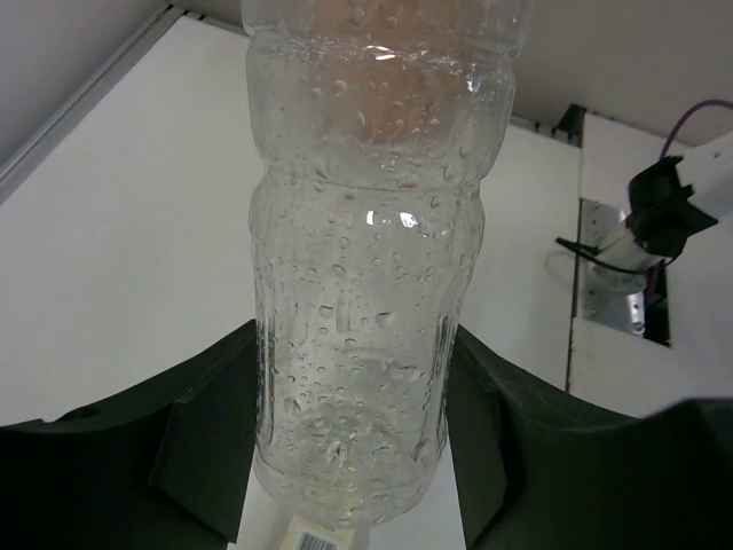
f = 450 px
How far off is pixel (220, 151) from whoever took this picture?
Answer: 61 cm.
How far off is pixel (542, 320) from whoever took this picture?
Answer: 56 cm.
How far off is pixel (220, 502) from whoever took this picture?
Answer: 10 cm.
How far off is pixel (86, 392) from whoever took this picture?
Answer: 44 cm.
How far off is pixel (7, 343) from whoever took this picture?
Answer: 45 cm.
